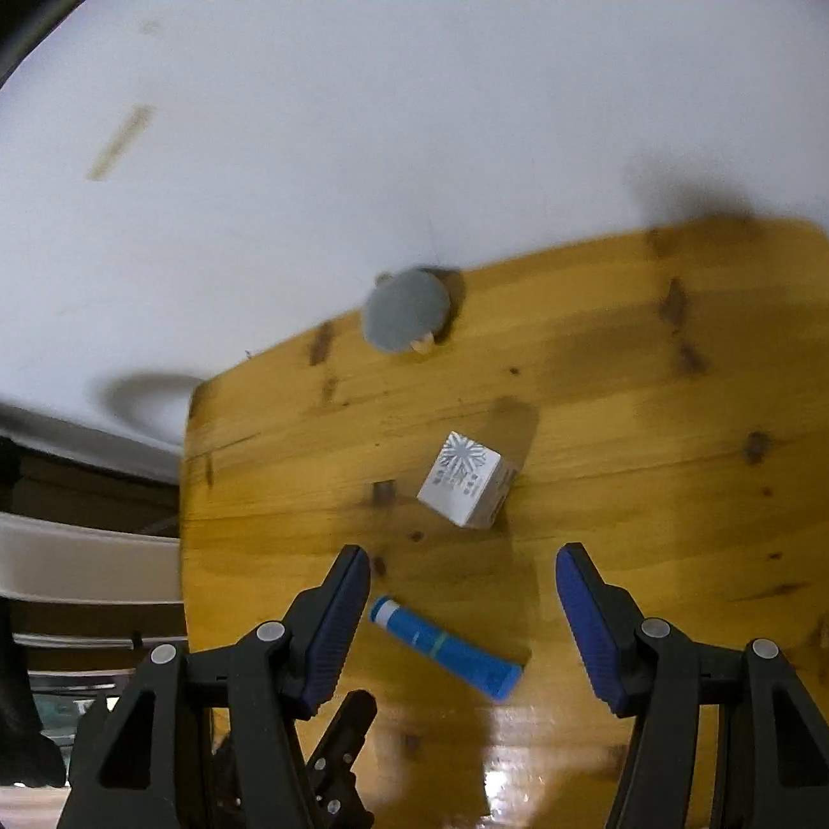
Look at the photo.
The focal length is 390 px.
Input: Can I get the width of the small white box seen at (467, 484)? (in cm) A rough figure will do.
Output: 5
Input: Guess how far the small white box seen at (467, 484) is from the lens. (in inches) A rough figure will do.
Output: 8
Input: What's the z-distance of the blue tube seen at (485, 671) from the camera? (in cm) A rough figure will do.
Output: 20
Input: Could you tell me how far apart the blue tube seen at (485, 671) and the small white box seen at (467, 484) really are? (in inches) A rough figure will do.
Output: 4
